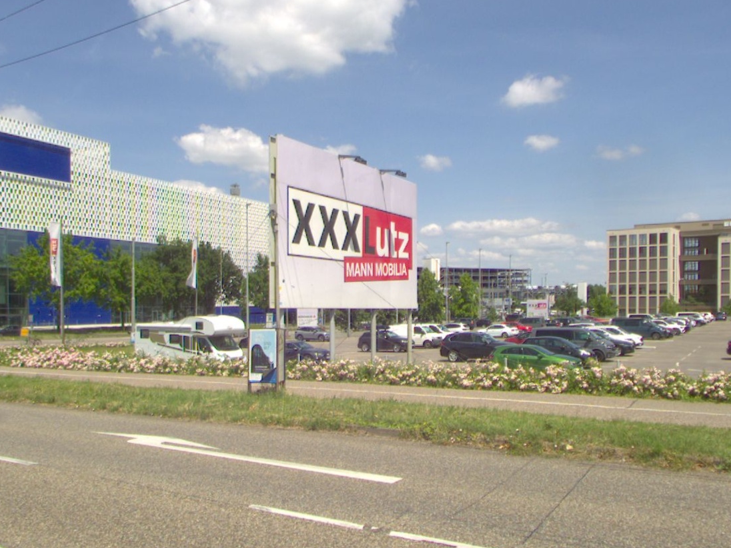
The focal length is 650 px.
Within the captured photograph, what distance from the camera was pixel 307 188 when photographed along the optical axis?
17634mm

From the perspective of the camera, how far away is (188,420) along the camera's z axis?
10071 millimetres

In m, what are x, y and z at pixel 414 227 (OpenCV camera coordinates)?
(1.70, -1.57, 23.30)

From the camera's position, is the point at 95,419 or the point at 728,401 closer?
the point at 95,419

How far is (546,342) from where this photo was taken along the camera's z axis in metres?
35.1

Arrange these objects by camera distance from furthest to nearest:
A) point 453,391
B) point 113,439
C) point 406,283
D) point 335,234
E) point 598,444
point 406,283, point 335,234, point 453,391, point 113,439, point 598,444

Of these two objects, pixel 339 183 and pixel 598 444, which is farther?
pixel 339 183

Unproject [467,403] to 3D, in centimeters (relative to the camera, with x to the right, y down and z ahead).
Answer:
(169, 209, 1098)

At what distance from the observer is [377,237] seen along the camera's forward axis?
20.9 meters

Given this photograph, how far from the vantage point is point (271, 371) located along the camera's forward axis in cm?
1072

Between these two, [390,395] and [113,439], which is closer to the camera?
[113,439]

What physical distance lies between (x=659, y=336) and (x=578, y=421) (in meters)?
58.3

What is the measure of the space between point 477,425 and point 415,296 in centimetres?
1482

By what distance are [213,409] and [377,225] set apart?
1151 cm

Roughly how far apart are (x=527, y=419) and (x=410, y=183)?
49.8 feet

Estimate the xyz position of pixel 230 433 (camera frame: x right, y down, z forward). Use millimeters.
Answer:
(-1875, 2125, 8881)

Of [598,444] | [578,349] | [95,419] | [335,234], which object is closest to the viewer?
[598,444]

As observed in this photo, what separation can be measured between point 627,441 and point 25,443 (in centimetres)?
728

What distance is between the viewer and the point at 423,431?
27.6 ft

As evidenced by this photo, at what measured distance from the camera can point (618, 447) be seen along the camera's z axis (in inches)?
292

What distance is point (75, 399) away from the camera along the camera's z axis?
11872 millimetres

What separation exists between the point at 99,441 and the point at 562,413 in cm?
660

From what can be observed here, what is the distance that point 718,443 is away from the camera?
7.35 m
